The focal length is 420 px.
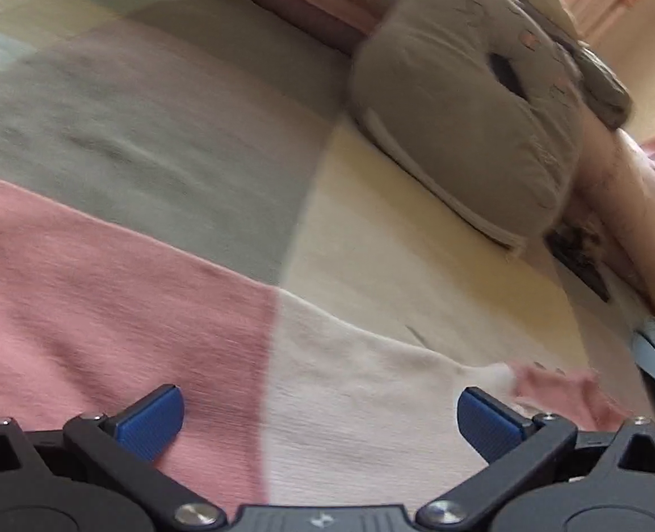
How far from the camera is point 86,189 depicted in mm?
179

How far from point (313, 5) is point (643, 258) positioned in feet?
2.499

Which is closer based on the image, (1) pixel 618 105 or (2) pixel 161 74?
(2) pixel 161 74

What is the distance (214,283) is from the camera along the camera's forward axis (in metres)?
0.183

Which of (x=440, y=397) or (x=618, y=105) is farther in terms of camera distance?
(x=618, y=105)

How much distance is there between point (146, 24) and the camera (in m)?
0.321

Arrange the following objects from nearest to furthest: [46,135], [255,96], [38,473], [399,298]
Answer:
[38,473] < [46,135] < [399,298] < [255,96]

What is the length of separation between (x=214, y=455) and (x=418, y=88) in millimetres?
363

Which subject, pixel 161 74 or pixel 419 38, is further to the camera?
pixel 419 38

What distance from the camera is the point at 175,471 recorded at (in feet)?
0.395

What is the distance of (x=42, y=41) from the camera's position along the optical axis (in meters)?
0.231

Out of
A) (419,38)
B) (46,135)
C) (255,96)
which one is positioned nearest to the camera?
(46,135)

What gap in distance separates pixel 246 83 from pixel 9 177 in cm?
23.1

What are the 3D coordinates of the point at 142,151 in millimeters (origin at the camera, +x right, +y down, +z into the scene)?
(-104, -66, 217)

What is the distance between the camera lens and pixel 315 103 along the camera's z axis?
385 millimetres

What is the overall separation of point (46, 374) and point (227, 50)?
1.147 ft

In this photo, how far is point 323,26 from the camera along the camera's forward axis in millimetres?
542

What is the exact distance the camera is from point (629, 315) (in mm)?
626

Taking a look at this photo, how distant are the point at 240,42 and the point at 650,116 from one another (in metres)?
1.983

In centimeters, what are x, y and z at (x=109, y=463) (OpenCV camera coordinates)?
(-4.3, 3.9, 6.9)

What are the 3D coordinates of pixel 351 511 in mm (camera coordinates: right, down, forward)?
(4, 39, 59)

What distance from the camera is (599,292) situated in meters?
0.554

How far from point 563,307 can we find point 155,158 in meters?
0.436
